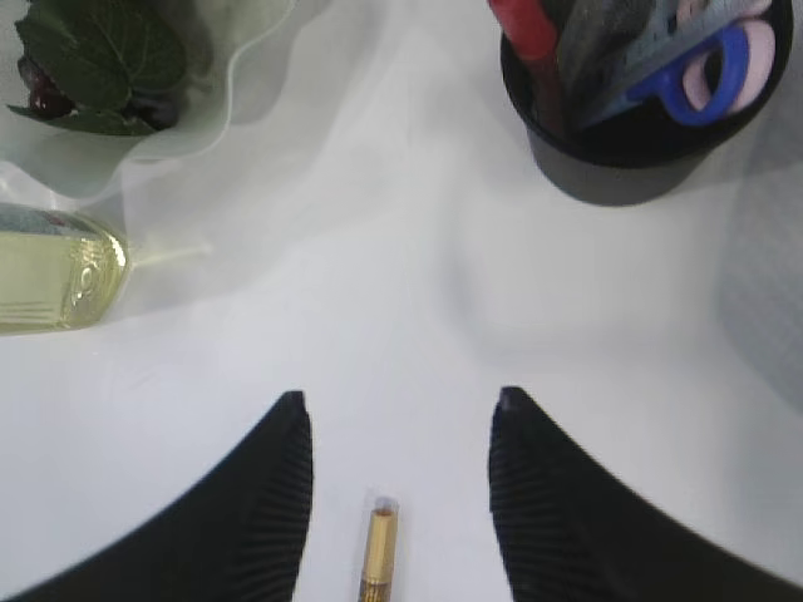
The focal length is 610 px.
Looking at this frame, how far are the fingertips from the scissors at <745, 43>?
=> 14.0 centimeters.
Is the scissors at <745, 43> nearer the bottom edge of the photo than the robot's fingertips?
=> No.
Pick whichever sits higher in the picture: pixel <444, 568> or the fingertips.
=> The fingertips.
